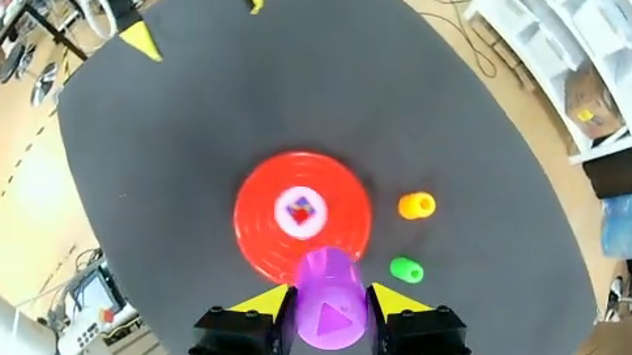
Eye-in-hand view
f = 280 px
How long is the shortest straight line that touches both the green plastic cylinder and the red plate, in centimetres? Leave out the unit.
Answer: 4.5
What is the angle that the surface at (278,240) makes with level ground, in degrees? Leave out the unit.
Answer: 2
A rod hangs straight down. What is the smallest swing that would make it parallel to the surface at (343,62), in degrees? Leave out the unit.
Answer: 90
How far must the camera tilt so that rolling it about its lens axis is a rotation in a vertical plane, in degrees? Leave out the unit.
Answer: 80
